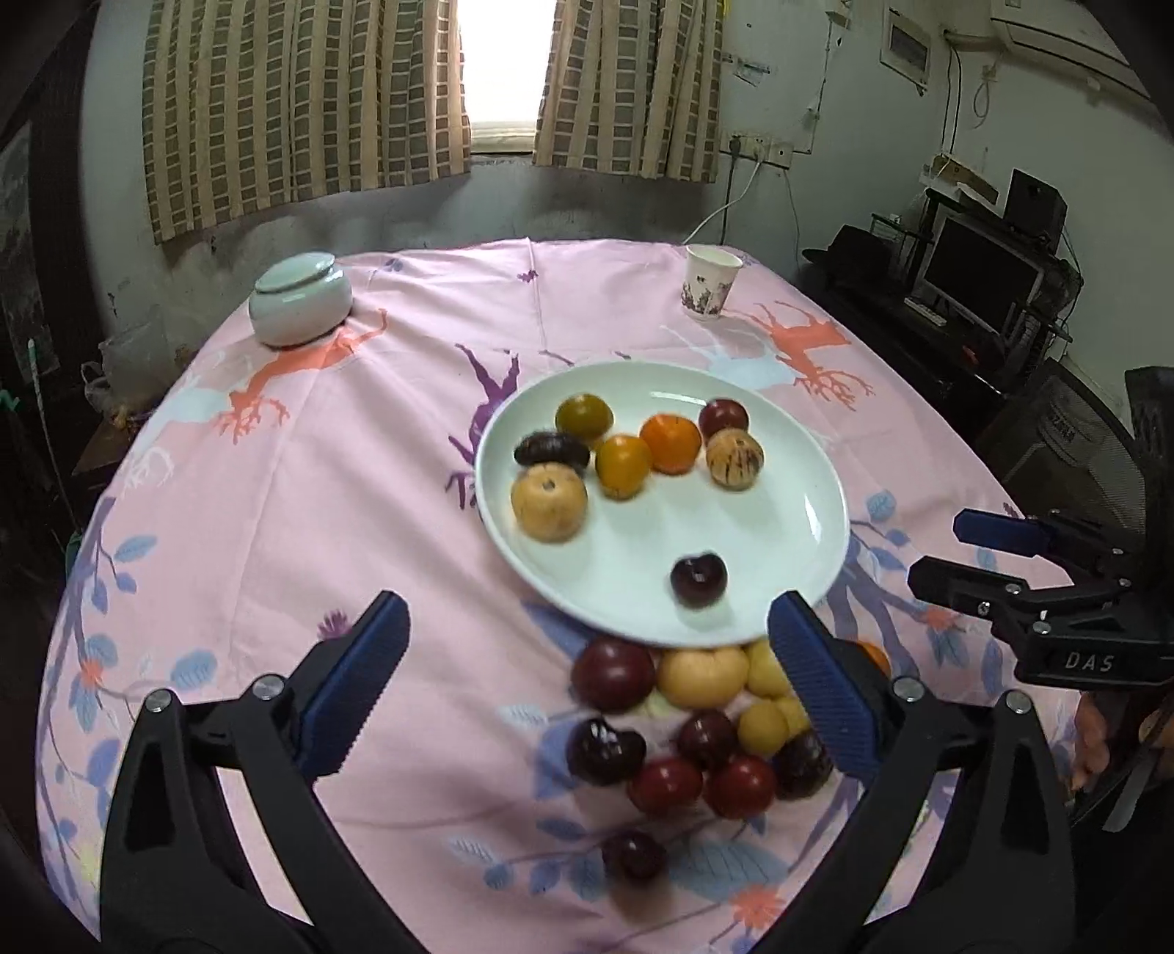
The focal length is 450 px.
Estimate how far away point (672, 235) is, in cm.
116.9
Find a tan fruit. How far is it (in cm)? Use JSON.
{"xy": [549, 501], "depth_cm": 25.9}
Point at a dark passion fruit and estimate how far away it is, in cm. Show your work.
Pixel: (551, 450)
Edges: (516, 445), (590, 456)
Apparent size = √((590 − 516)² + (456 − 445)²) = 75 px
Actual size ≈ 4.8 cm
Distance from the camera = focal length × actual size / apparent size = 450 × 4.8 / 75 = 28.8 cm
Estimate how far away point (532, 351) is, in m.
0.443
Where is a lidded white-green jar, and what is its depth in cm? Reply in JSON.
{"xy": [299, 296], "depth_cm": 41.3}
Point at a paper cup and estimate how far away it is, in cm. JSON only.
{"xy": [709, 281], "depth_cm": 49.8}
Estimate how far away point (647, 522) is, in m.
0.293
